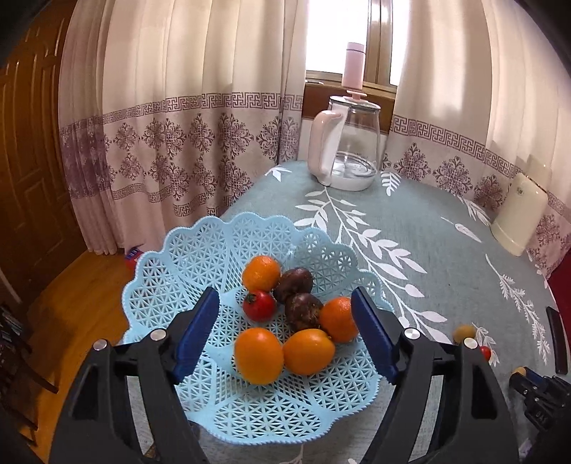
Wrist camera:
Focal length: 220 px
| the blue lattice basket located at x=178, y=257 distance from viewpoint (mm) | 194 |
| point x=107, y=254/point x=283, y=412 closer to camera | point x=283, y=412 |
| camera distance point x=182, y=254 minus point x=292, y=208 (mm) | -156 |
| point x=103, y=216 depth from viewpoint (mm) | 1024 |
